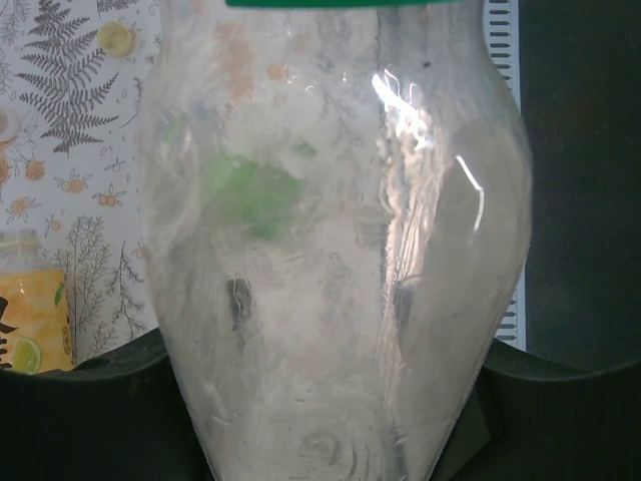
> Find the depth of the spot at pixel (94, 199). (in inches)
approx. 14.6 inches
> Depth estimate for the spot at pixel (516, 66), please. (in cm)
approx. 37.0 centimetres
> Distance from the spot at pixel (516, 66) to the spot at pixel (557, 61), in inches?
approx. 1.6 inches
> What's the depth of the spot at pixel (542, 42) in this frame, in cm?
approx. 37.1 centimetres
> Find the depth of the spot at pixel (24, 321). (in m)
approx. 0.311 metres
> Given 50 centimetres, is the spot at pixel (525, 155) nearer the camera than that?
yes
